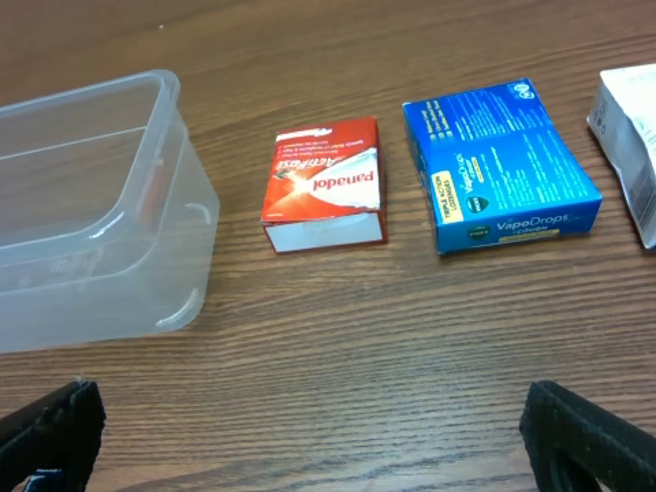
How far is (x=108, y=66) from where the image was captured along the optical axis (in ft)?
1.67

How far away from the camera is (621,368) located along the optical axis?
0.653ft

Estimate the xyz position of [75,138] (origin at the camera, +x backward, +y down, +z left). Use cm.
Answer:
(-28.8, -7.2, 16.9)

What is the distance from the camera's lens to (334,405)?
0.21 meters

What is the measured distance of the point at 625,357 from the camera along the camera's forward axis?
0.20m

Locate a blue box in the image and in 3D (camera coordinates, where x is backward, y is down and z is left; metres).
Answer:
[498, 163], at (-0.245, -0.045, -0.092)

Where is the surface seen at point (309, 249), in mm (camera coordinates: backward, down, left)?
(-276, 2, 12)

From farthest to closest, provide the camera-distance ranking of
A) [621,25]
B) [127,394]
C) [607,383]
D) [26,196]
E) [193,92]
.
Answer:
[193,92]
[621,25]
[26,196]
[127,394]
[607,383]

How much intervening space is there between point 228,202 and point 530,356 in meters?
0.21

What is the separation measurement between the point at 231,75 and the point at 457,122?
256mm

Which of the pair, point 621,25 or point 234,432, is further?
point 621,25

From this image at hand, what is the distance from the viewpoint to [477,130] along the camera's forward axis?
0.26 m

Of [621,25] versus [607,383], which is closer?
[607,383]

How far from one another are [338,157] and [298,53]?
206 millimetres

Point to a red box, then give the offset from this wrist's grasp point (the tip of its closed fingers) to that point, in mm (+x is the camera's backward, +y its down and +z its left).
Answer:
[321,185], offset (-174, -71, -1)

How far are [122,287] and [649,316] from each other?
249 millimetres

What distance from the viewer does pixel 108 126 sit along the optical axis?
28.1 cm

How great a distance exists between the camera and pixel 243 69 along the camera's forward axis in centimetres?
43.8

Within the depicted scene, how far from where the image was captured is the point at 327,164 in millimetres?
279
